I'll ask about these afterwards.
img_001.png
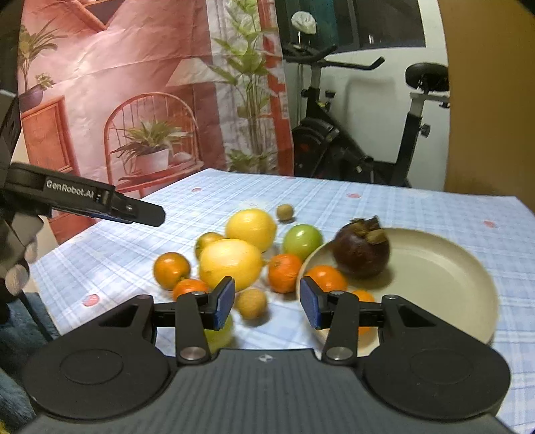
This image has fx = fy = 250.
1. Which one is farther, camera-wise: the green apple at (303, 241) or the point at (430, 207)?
The point at (430, 207)
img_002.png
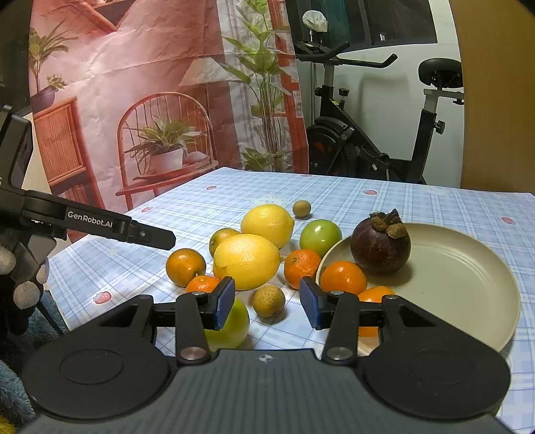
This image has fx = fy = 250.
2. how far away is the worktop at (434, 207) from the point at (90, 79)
~112.5 cm
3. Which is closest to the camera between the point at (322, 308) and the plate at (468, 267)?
The point at (322, 308)
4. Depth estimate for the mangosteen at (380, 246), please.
~20.1 cm
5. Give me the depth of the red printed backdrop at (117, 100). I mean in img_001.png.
~75.6 cm
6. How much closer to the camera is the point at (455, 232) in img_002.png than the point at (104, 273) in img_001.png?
7.7 cm
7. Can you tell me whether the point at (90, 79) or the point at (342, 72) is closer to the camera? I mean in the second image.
The point at (90, 79)
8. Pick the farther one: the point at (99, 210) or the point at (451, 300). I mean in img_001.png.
The point at (451, 300)
